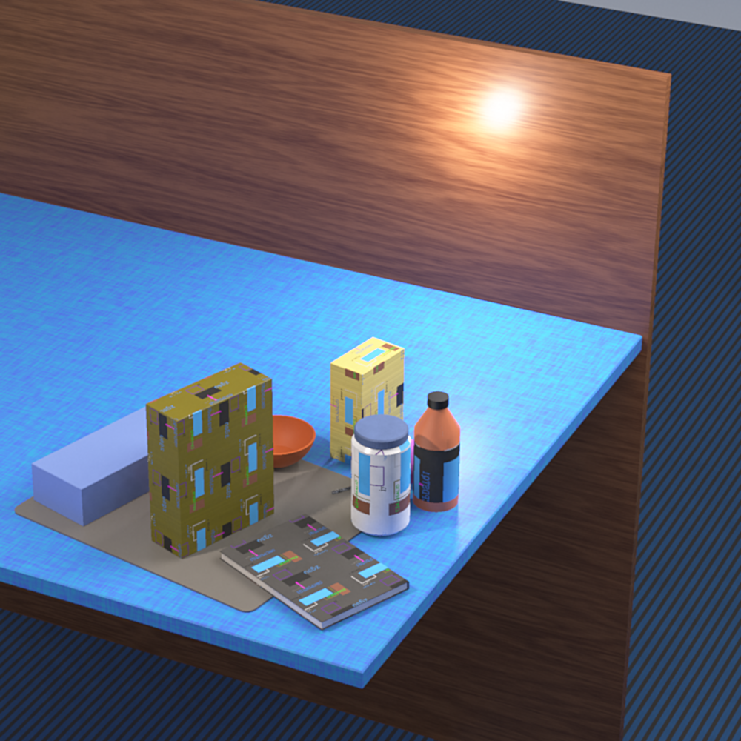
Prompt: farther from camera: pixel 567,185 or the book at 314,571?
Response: pixel 567,185

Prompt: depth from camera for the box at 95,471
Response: approximately 3.24m

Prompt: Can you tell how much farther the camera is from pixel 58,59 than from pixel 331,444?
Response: approximately 0.62m

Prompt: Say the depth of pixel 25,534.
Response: approximately 3.22m

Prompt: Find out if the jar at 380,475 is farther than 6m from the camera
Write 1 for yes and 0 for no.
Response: 0

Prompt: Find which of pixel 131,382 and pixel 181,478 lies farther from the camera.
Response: pixel 131,382

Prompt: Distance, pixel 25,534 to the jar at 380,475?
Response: approximately 0.49m

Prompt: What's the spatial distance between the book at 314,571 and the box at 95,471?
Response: approximately 0.35m

